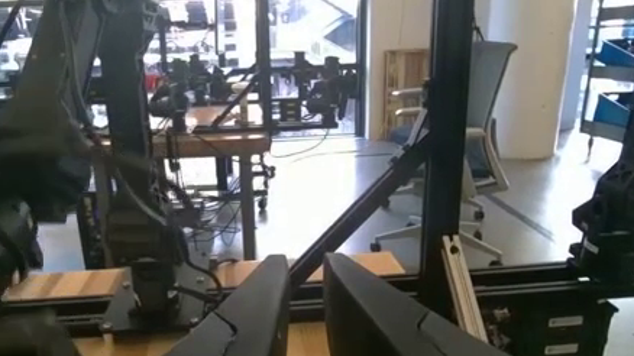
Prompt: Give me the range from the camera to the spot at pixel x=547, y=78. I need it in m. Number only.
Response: 4.112

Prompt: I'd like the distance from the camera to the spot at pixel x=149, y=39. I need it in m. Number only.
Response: 0.487

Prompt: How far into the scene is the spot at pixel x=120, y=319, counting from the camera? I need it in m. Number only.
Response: 0.562

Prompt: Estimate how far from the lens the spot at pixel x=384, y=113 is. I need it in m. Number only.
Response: 4.282

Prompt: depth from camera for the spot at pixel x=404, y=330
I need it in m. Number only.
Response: 0.069

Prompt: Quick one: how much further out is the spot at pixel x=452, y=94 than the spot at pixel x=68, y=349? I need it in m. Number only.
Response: 0.370

